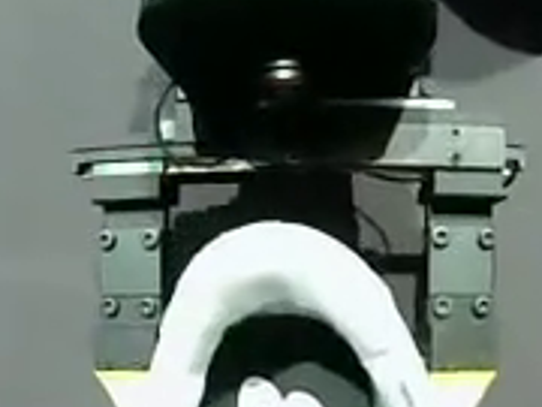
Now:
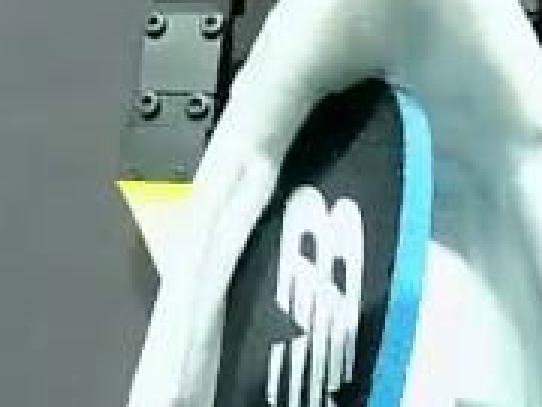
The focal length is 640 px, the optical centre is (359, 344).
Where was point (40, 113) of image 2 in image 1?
[17, 264]
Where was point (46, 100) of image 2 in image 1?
[21, 252]
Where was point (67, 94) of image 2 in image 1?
[38, 246]
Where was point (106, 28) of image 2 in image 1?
[65, 179]
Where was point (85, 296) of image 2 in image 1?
out of view
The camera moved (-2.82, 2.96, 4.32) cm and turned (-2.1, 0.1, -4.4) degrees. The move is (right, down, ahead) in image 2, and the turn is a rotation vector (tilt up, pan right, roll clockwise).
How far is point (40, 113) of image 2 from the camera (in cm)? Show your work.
Match in image 1: (17, 264)
Lens distortion: too large to triangulate
Depth: about 20.3 cm
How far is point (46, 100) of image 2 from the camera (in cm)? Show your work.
Match in image 1: (21, 252)
Lens distortion: too large to triangulate
Depth: about 20.4 cm
